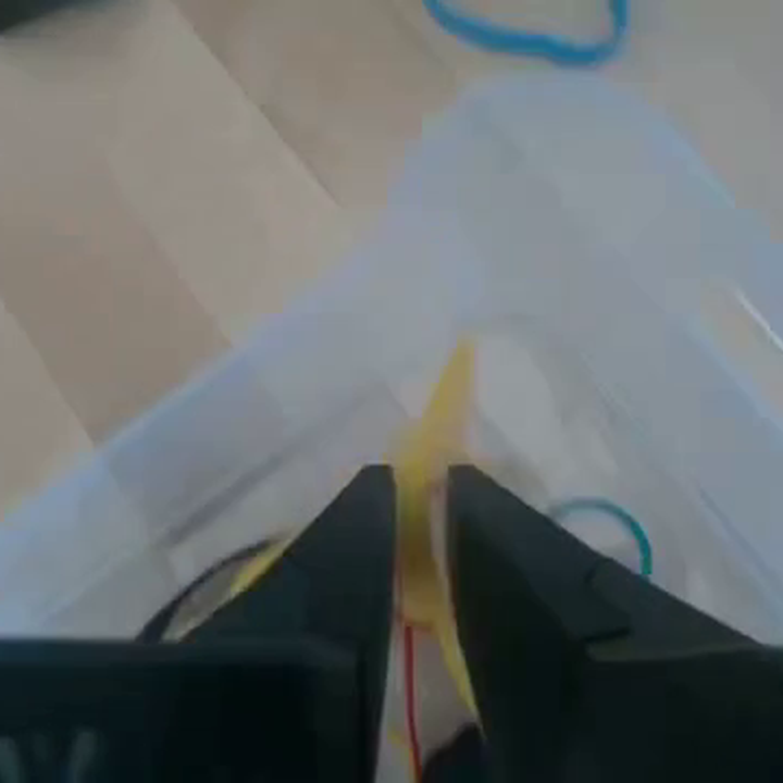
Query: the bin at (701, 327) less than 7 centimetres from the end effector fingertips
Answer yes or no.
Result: no
